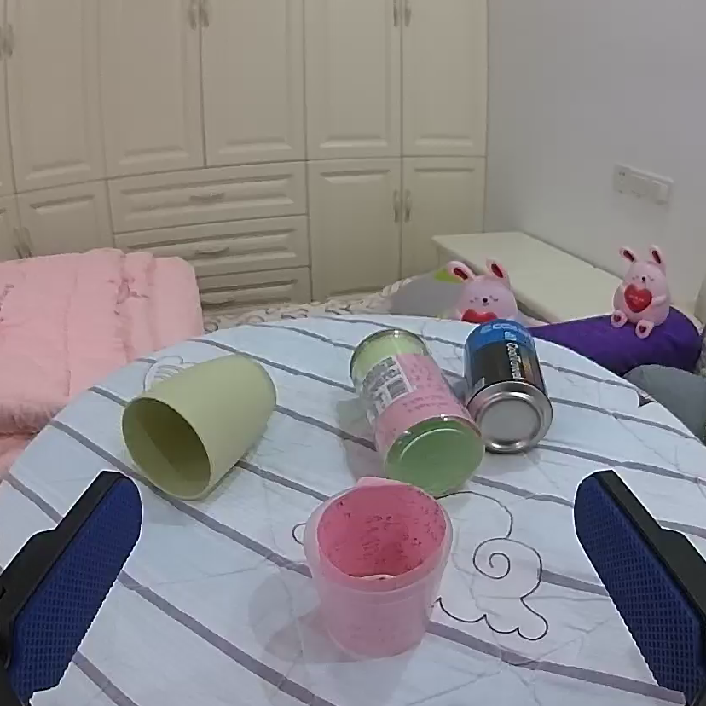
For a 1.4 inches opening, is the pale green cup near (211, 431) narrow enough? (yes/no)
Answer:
no
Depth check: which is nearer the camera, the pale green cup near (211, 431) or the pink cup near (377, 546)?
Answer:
Comparing the pale green cup near (211, 431) with the pink cup near (377, 546), the nearer to the camera is the pink cup.
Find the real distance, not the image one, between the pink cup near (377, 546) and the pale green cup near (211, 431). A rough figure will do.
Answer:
Measured in 3D, the distance from the pink cup near (377, 546) to the pale green cup near (211, 431) is 5 inches.
